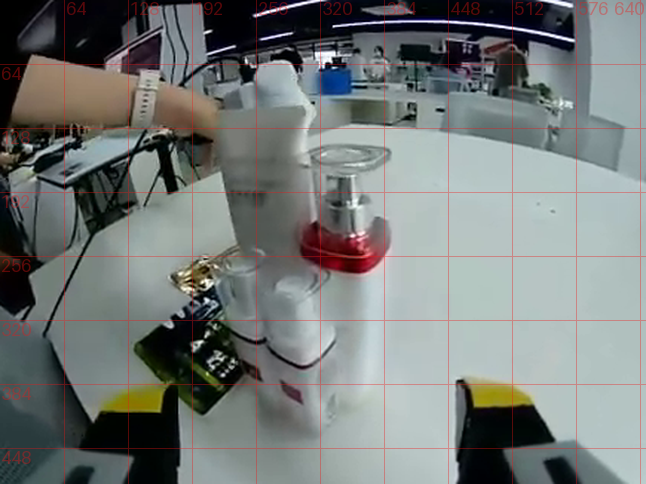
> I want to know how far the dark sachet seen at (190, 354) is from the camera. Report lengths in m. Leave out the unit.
0.236
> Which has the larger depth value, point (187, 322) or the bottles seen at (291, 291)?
point (187, 322)
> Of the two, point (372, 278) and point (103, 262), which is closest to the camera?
point (372, 278)
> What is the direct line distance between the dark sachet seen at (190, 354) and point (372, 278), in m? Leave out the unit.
0.183
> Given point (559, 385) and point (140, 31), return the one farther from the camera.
point (140, 31)
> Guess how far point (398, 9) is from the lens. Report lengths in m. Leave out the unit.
4.165
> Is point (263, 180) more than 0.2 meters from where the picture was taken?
no
